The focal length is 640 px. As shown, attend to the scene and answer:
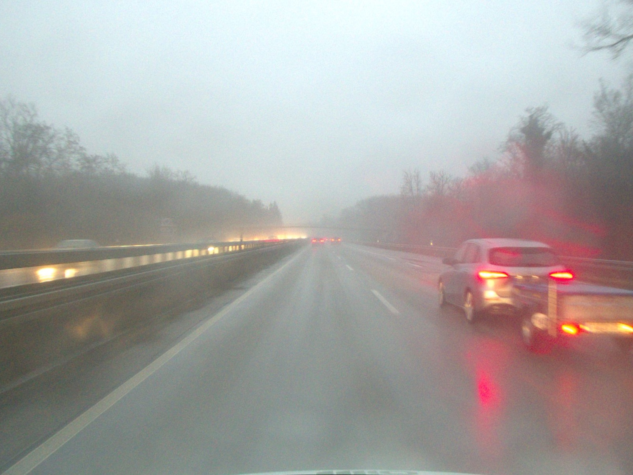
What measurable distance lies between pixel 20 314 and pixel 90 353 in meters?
0.92

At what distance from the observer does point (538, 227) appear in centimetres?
1010

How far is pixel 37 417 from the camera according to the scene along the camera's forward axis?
5553mm

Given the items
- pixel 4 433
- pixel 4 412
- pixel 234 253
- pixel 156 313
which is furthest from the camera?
pixel 234 253

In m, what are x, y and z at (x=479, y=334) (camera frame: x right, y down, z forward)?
(2.62, 1.48, 10.19)

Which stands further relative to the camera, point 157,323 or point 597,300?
point 157,323

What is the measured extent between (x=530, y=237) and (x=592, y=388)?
350cm

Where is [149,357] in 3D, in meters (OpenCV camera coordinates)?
(-2.15, 1.47, 8.29)

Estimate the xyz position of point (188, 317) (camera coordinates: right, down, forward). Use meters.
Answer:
(-2.44, 1.46, 12.27)

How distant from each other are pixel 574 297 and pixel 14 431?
8.09m

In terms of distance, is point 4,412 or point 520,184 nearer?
point 4,412

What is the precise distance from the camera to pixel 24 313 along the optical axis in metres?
7.61

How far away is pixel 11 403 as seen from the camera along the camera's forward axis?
5938 millimetres

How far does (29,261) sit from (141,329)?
2295 mm

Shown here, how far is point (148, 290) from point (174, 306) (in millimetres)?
858

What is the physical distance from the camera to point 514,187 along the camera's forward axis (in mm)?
10121

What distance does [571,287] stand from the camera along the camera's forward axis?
32.7 feet

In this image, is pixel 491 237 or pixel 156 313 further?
pixel 156 313

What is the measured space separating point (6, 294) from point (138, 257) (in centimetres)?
547

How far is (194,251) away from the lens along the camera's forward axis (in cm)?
2121

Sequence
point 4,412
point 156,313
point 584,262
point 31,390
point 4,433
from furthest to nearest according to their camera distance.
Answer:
point 156,313
point 584,262
point 31,390
point 4,412
point 4,433

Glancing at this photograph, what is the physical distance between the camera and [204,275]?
1732 centimetres

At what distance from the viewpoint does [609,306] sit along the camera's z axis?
7.02 metres
